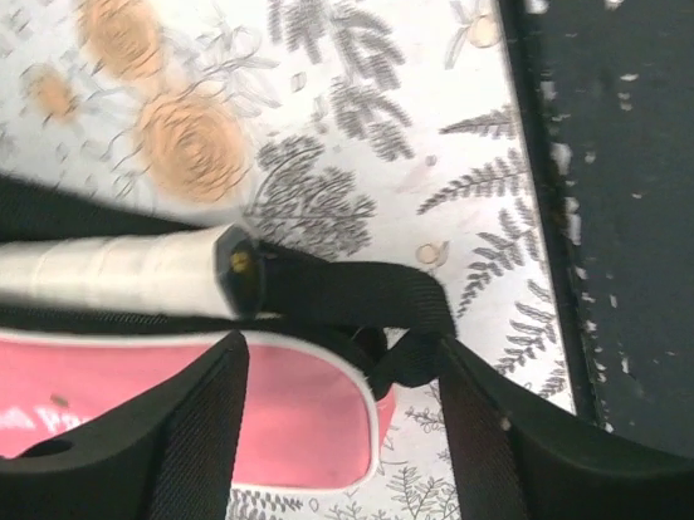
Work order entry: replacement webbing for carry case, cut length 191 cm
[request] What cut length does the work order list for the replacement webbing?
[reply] The listed cut length is 191 cm.
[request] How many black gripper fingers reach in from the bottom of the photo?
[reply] There are two black gripper fingers.
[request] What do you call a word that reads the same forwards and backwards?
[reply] A palindrome
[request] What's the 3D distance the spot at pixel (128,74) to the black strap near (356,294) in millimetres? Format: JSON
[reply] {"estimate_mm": 107}
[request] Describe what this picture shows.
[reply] A black two-fingered gripper is poised over a black strap beside a white-wrapped handle and a pink bag, on a surface patterned with orange flowers and grey ferns.
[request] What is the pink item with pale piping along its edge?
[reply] A bag or case
